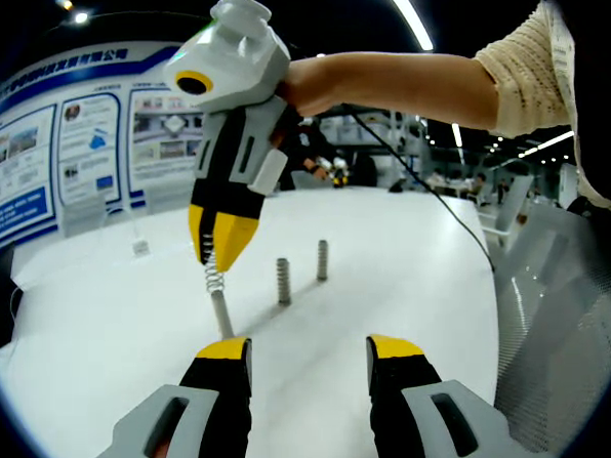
### How far is pixel column 367, row 204 from where the picture was taken? Answer in cm.
93.5 cm

### How far is pixel column 216, row 262 from where the picture was taken? Answer in cm.
14.7 cm

### How far is pixel column 166, row 285 from where the picture was taken? Answer in cm.
27.3 cm

### How far is pixel column 308, row 222 from where the picture was taken? Answer in cm.
62.2 cm

### How far is pixel column 288, row 213 from where the picture was taken? Answer in cm.
74.7 cm

### How far is pixel column 390, row 200 from where the picture was taken? Answer in cm.
108.5 cm

### Depth estimate for pixel column 460, row 251, please. Answer in cm.
39.0 cm

### Distance from pixel column 216, row 262 to pixel column 308, row 222? Answer in cm.
48.2 cm

